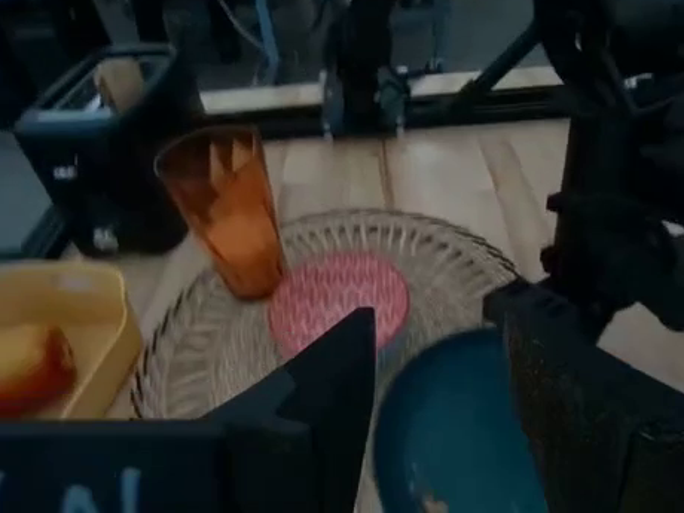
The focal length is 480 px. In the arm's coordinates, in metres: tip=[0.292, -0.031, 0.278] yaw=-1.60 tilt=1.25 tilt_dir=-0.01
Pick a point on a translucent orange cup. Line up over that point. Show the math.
Translucent orange cup: at (231, 214)
Where the gripper would land: below the image
Gap right in the image ~ -0.168 m
Gap up in the image ~ 0.268 m
Image right, in the arm's axes = (cos(yaw), sin(yaw)) = (cos(-1.60), sin(-1.60)) = (-0.029, -1.000)
Image up, in the arm's axes = (-sin(yaw), cos(yaw)) = (1.000, -0.029)
Move = gap right * image right + gap up * image up = -0.168 * (-0.029, -1.000) + 0.268 * (1.000, -0.029) = (0.273, 0.160) m
Target = tip + move = (0.292, -0.031) + (0.273, 0.160) = (0.565, 0.129) m
Length of the move = sqrt(0.273**2 + 0.160**2) = 0.316 m
Already lined up (within 0.02 m)? 0.316 >= 0.02, so no
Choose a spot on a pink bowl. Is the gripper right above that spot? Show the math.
Pink bowl: at (347, 281)
Where the gripper would land: below the image
Gap right in the image ~ -0.073 m
Gap up in the image ~ 0.244 m
Image right, in the arm's axes = (cos(yaw), sin(yaw)) = (cos(-1.60), sin(-1.60)) = (-0.029, -1.000)
Image up, in the arm's axes = (-sin(yaw), cos(yaw)) = (1.000, -0.029)
Move = gap right * image right + gap up * image up = -0.073 * (-0.029, -1.000) + 0.244 * (1.000, -0.029) = (0.246, 0.066) m
Target = tip + move = (0.292, -0.031) + (0.246, 0.066) = (0.538, 0.035) m
Length of the move = sqrt(0.246**2 + 0.066**2) = 0.255 m
Lined up (within 0.02 m)? 0.255 >= 0.02, so no
